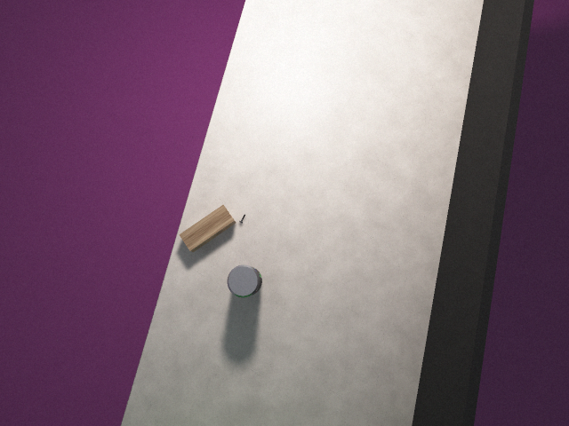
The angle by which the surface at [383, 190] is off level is 0°.
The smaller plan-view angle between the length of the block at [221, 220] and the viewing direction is 56°.
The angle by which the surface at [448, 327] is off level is 90°.
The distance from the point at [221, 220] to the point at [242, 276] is 17.1 centimeters.
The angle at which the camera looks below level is 80°.
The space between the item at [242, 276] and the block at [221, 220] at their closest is 10.5 centimeters.
